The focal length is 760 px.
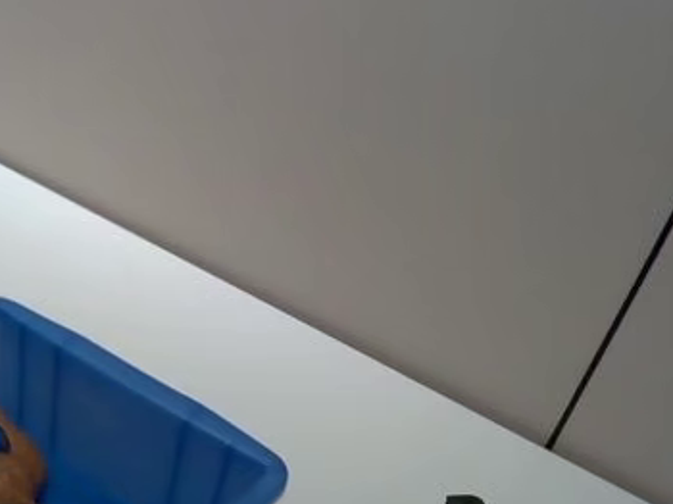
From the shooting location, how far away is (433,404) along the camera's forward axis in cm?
51.1

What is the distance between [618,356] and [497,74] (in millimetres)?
184

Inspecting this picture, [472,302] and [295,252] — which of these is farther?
[295,252]

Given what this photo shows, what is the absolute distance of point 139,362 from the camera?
46.6cm

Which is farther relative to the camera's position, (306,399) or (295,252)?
(295,252)

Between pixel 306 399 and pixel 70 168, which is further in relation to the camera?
pixel 70 168

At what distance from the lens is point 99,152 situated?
2.040ft

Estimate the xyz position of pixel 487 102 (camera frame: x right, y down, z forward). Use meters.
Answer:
(0.088, -0.087, 0.469)

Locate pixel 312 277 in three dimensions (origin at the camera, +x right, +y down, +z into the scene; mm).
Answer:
(-18, 20, 559)

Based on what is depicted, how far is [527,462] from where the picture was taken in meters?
0.48

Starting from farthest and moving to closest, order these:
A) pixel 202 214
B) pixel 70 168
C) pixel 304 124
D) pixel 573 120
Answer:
pixel 70 168 → pixel 202 214 → pixel 304 124 → pixel 573 120

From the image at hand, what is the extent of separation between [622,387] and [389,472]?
156 millimetres

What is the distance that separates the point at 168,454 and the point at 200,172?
29.2 centimetres

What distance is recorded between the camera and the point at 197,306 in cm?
54.4

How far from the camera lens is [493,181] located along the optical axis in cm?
47.9

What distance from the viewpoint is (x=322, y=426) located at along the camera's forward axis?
1.499 feet

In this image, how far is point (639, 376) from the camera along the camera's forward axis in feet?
1.54

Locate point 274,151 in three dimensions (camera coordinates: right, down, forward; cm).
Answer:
(-4.5, -7.1, 54.6)

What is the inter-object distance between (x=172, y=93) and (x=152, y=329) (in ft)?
0.61

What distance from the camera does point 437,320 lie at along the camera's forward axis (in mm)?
521

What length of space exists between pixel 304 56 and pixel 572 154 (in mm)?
183

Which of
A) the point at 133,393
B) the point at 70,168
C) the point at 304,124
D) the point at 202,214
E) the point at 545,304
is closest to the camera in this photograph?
the point at 133,393

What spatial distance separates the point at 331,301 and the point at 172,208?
153mm
